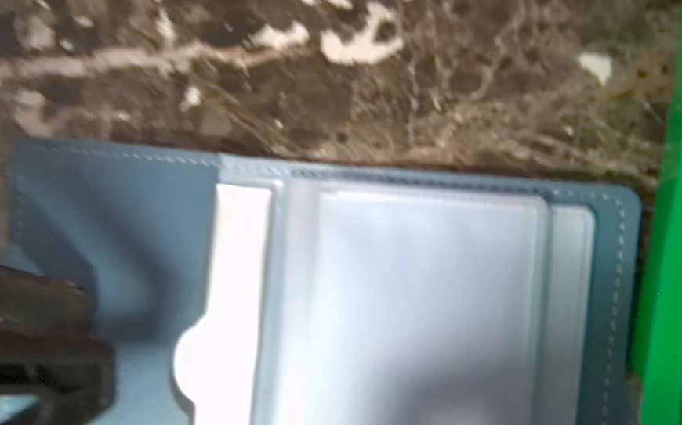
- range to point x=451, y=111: 13.3cm.
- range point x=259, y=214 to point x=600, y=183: 8.3cm.
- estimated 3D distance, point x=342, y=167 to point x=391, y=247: 2.3cm.
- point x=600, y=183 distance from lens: 12.2cm.
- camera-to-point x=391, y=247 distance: 13.2cm.
